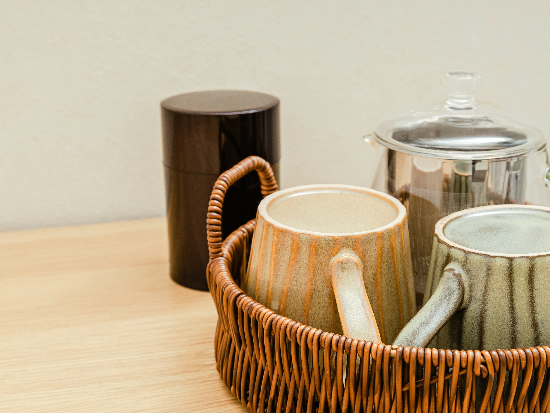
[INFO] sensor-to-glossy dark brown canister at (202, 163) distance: 54.8 cm.
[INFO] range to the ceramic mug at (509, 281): 40.1 cm.
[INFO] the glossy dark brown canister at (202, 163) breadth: 7.7 cm.
